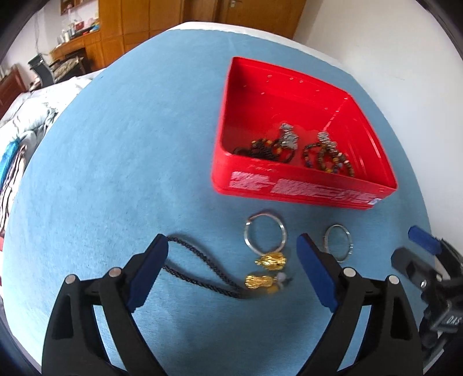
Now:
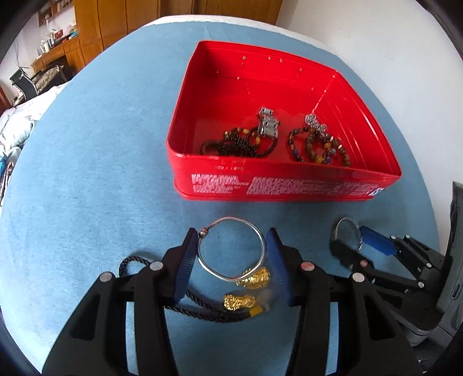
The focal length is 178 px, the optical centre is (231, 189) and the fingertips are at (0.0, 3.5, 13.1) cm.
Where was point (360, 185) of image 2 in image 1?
[361, 193]
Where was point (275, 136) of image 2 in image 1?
[294, 149]
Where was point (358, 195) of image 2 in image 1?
[359, 203]
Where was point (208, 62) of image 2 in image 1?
[238, 76]
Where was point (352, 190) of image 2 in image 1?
[354, 197]
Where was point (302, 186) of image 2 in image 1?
[314, 190]
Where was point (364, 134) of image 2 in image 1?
[368, 151]
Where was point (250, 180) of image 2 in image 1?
[276, 181]
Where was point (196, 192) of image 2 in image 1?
[230, 187]
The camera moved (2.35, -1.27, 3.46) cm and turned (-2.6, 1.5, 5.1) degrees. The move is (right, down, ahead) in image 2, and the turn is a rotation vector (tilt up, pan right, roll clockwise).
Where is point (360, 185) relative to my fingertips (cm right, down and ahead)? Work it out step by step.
Same point in image 1: (361, 193)
Lens distortion: too large to triangulate
Depth ≈ 14.2 cm
Right of the camera ≈ 12.8 cm
Down from the camera ≈ -0.4 cm
From the fingertips = (right, down, depth) − fingertips = (12.8, -0.4, 14.2) − (0.0, 3.5, 13.1) = (12.8, -3.9, 1.1) cm
If I closed now, would that point be between the fingertips? no
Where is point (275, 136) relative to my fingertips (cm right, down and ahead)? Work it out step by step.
Same point in image 1: (294, 149)
Lens distortion: too large to triangulate
Depth ≈ 18.0 cm
Right of the camera ≈ 4.6 cm
Down from the camera ≈ -5.6 cm
From the fingertips = (right, down, depth) − fingertips = (4.6, -5.6, 18.0) − (0.0, 3.5, 13.1) = (4.6, -9.1, 4.9) cm
If I closed now, would that point be between the fingertips? no
